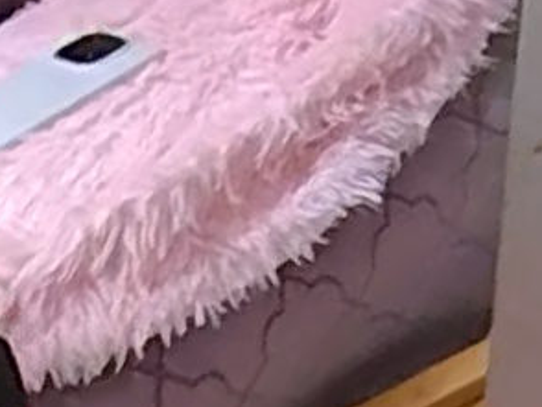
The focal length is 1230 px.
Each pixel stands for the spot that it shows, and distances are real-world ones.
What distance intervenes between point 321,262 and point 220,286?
81mm

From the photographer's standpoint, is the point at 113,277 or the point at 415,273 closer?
the point at 113,277

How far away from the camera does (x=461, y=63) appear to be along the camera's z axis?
0.909 metres

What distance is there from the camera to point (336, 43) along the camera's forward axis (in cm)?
90.4

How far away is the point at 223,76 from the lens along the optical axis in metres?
0.909

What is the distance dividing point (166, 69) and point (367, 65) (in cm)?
16.5

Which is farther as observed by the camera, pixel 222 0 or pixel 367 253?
pixel 222 0

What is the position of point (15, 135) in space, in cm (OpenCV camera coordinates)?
(-17.8, -4.7, 88.8)

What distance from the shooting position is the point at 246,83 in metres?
0.892

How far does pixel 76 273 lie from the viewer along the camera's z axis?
0.748 metres

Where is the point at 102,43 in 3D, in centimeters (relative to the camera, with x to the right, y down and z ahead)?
(-12.9, -12.3, 97.0)

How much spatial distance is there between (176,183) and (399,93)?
8.10 inches

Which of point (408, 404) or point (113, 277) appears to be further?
point (408, 404)

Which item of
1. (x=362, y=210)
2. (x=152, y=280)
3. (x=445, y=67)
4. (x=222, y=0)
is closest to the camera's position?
(x=152, y=280)

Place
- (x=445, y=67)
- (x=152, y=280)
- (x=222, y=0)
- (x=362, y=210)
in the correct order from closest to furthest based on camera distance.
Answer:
(x=152, y=280) → (x=362, y=210) → (x=445, y=67) → (x=222, y=0)

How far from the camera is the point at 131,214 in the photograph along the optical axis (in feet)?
2.524

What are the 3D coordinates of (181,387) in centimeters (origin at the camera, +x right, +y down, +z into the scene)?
(-5.5, 11.3, 76.0)

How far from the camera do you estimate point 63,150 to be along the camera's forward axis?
86.2cm

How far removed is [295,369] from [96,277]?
166mm

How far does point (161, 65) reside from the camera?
0.939 m

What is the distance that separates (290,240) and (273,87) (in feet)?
0.398

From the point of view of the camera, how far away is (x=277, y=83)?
86.4 cm

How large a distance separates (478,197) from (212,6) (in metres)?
0.276
